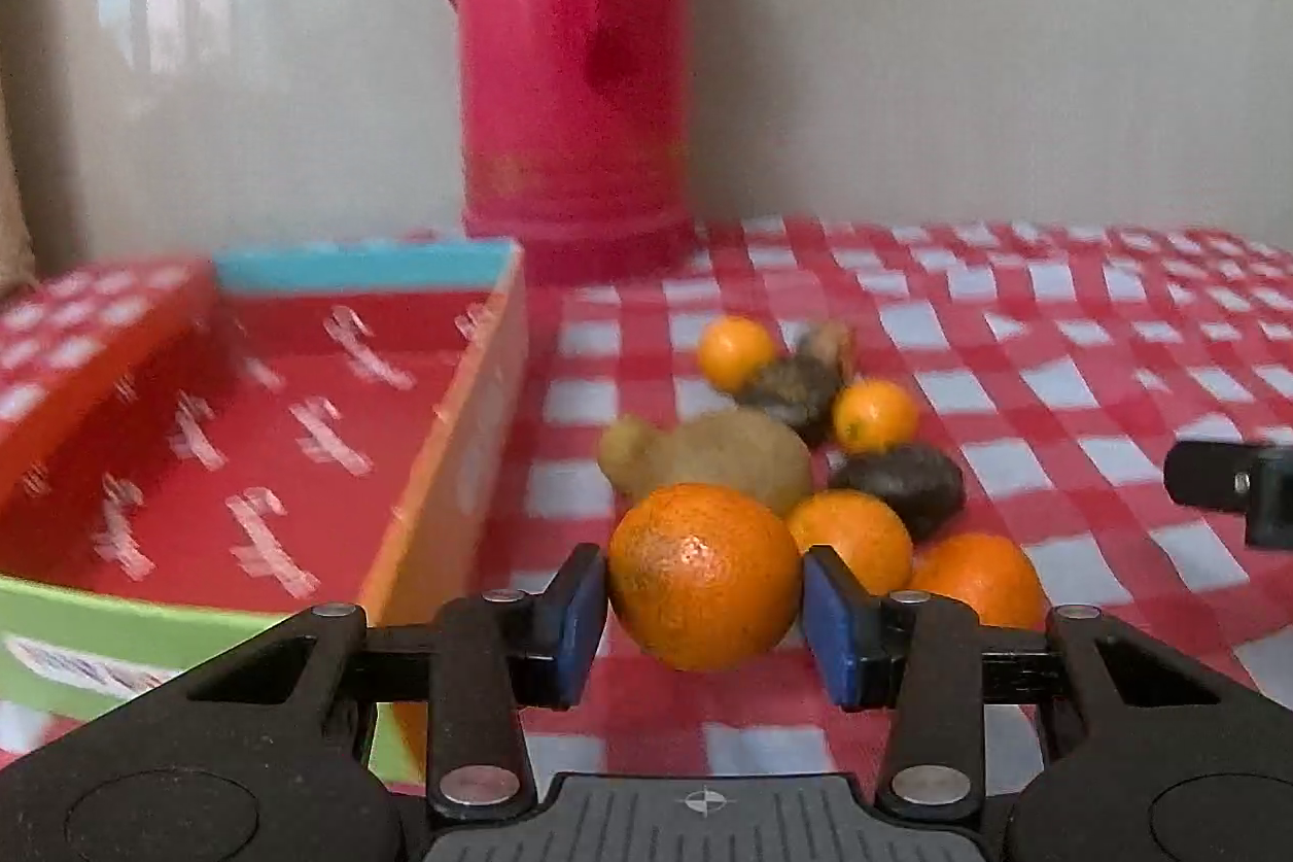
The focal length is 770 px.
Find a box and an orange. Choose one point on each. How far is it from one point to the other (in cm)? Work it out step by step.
Box: at (160, 458), depth ≈ 26.9 cm
Orange: at (703, 565), depth ≈ 12.9 cm
Gap in the image plane ≈ 23.4 cm
Depth gap = 26.9 − 12.9 = 14.0 cm
Distance = √(gap in the image plane² + depth gap²) = √(23.4² + 14.0²) = 27.3 cm
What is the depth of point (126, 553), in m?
0.215
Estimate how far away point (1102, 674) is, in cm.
7.6
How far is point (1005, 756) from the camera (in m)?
0.169
